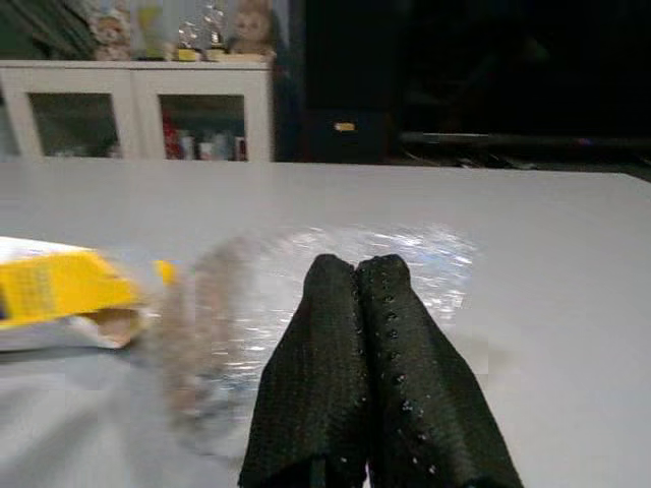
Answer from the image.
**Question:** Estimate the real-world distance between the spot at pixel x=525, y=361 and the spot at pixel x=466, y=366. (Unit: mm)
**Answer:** 198

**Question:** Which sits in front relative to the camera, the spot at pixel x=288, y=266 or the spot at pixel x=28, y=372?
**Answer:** spot at pixel x=288, y=266

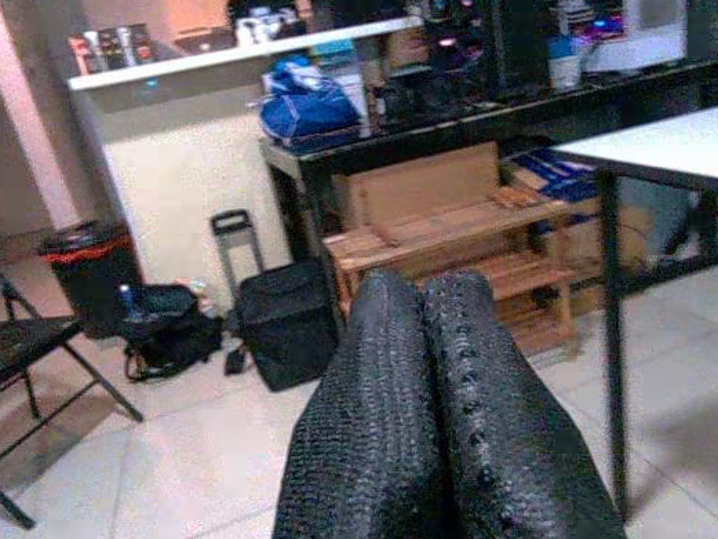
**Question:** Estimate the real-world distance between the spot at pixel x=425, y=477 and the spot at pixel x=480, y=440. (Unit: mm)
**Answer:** 7

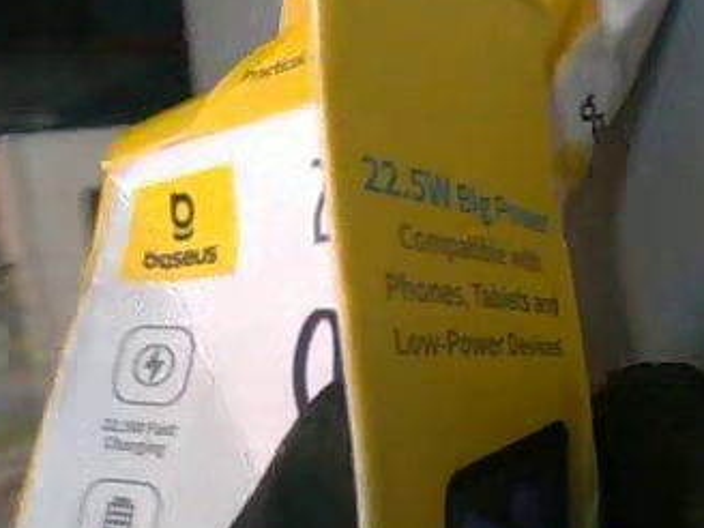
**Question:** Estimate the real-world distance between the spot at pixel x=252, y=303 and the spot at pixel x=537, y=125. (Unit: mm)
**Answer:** 51

